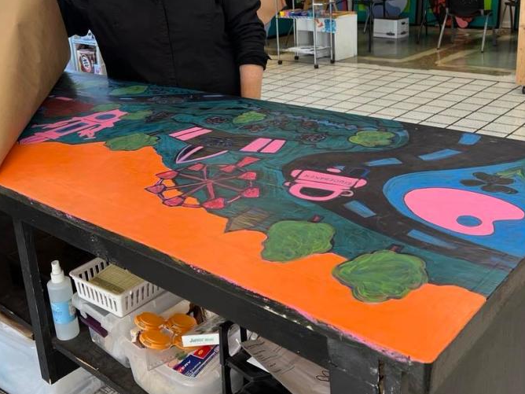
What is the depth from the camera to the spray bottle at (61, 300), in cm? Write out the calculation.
Opposite edges: (54, 259), (69, 340)
True size across the line of sight: about 20.5 cm
Size in pixels = sqrt((69 - 54)^2 + (340 - 259)^2) = 82 px
Focal length: about 600 px
Distance from the camera = focal length * true size / size in pixels = 600 * 20.5 / 82 = 150.0 cm
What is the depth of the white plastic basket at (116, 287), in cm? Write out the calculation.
Opposite edges: (71, 270), (145, 304)
True size across the line of sight: about 19.9 cm
Size in pixels = sqrt((145 - 71)^2 + (304 - 270)^2) = 81 px
Distance from the camera = focal length * true size / size in pixels = 600 * 19.9 / 81 = 147.4 cm
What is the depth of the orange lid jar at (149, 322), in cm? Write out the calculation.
Opposite edges: (133, 320), (164, 320)
True size across the line of sight: about 7.2 cm
Size in pixels = 164 - 133 = 31 px
Distance from the camera = focal length * true size / size in pixels = 600 * 7.2 / 31 = 139.4 cm
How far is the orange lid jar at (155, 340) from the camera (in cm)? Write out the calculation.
Opposite edges: (138, 339), (172, 339)
True size across the line of sight: about 7.7 cm
Size in pixels = 172 - 138 = 34 px
Distance from the camera = focal length * true size / size in pixels = 600 * 7.7 / 34 = 135.9 cm
